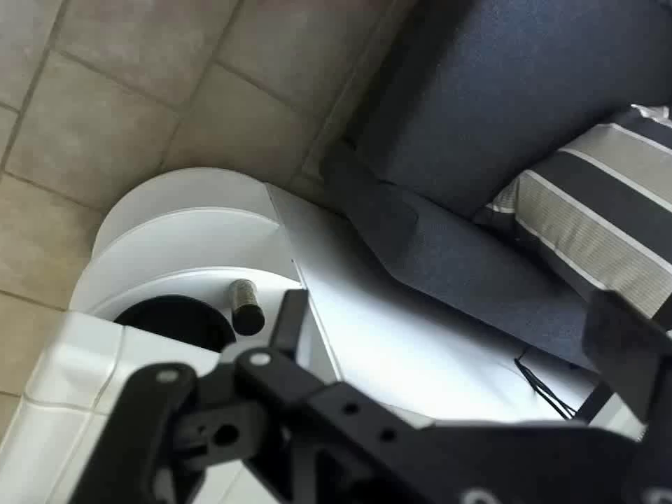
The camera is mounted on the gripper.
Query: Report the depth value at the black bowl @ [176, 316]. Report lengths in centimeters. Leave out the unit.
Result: 73.3
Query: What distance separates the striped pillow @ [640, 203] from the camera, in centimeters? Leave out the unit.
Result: 84.5
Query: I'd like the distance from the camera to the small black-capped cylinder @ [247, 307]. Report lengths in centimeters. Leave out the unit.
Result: 73.8
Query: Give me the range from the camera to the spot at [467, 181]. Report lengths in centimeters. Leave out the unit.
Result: 100.0
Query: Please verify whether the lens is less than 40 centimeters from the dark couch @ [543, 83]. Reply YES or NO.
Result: NO
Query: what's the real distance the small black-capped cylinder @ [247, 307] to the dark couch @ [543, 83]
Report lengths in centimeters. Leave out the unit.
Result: 68.2
